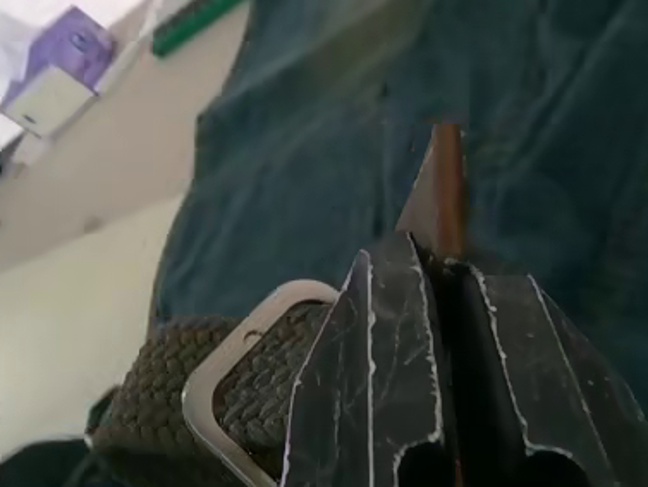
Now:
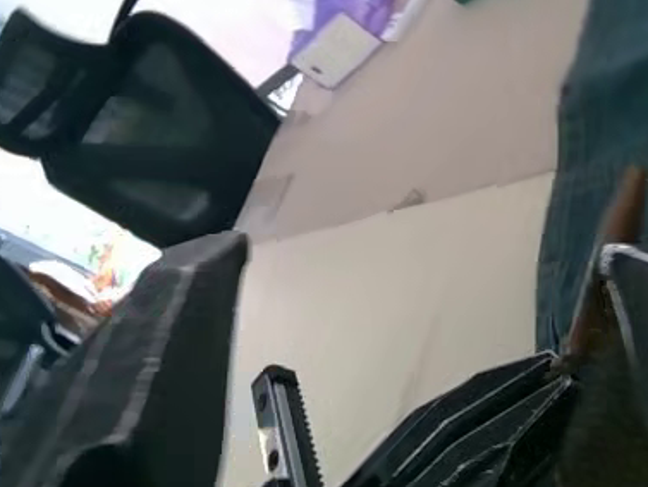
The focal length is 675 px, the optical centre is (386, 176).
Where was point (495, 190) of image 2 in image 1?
[153, 209]
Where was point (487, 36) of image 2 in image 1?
[172, 84]
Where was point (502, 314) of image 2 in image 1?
[138, 308]
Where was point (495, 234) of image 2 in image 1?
[145, 245]
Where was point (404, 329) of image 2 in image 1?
[66, 338]
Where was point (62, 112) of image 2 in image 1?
out of view
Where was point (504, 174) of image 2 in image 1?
[160, 195]
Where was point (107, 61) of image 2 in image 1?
out of view
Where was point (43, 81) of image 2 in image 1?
out of view
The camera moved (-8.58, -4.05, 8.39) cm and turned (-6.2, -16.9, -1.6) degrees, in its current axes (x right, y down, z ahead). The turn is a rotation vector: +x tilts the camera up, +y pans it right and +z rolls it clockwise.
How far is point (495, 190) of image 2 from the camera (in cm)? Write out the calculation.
Same point in image 1: (153, 209)
Lens distortion: small
With the camera's turn undone = (153, 209) rotated by (6.2, 16.9, 1.6) degrees = (361, 132)
Disparity in x = 361 - 495 = -134 px
Pixels from centre = 361 - 386 = -25 px
Depth = (focal length * move right - pixels from centre * move ahead) / disparity = (675 * (-8.58) - (-25) * 8.39) / (-134) = (-5791.5 - (-209.75)) / (-134) = -5581.75 / (-134) = 41.7 cm
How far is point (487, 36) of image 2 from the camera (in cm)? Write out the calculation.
Same point in image 1: (172, 84)
Lens distortion: small
With the camera's turn undone = (172, 84) rotated by (6.2, 16.9, 1.6) degrees = (379, 11)
Disparity in x = 379 - 487 = -108 px
Pixels from centre = 379 - 386 = -7 px
Depth = (focal length * move right - pixels from centre * move ahead) / disparity = (675 * (-8.58) - (-7) * 8.39) / (-108) = (-5791.5 - (-58.73)) / (-108) = -5732.77 / (-108) = 53.1 cm
